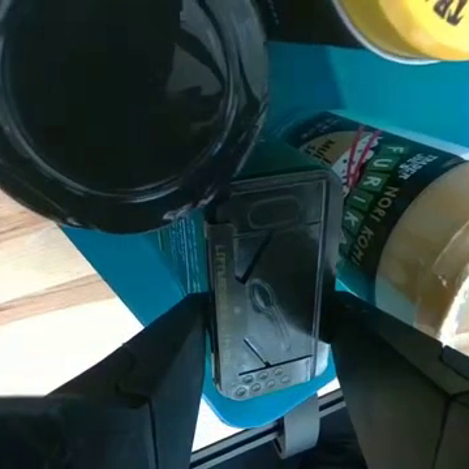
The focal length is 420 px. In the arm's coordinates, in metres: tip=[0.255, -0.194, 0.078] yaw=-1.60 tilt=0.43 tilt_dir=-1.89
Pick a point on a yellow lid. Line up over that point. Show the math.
Yellow lid: pixel (447, 30)
Going straight down, the gripper lands at: (273, 312)
Gap right in the image ≈ 0.015 m
Gap up in the image ≈ 0.066 m
Image right, in the arm's axes = (cos(yaw), sin(yaw)) = (cos(-1.60), sin(-1.60)) = (-0.029, -1.000)
Image up, in the arm's axes = (-sin(yaw), cos(yaw)) = (1.000, -0.029)
Move = gap right × image right + gap up × image up = 0.015 × (-0.029, -1.000) + 0.066 × (1.000, -0.029) = (0.066, -0.017) m
Goal = tip + move = (0.255, -0.194) + (0.066, -0.017) = (0.321, -0.211) m
Distance to move = √(0.066² + (-0.017)²) = 0.068 m
Lined up to begin with (within 0.02 m)? 0.068 ≥ 0.02, so no
